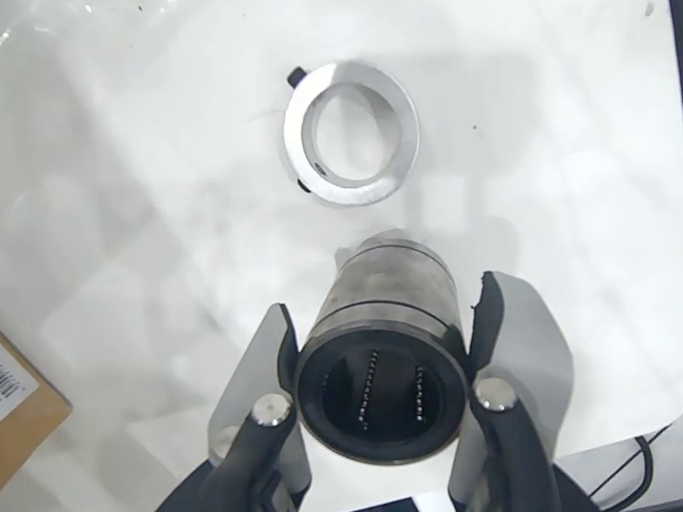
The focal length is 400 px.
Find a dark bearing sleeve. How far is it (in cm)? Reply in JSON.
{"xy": [385, 386], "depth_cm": 11.5}
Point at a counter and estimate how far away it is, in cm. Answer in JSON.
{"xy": [123, 134], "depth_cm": 16.1}
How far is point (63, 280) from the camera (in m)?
0.195
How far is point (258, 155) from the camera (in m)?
0.163
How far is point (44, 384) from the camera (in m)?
0.227
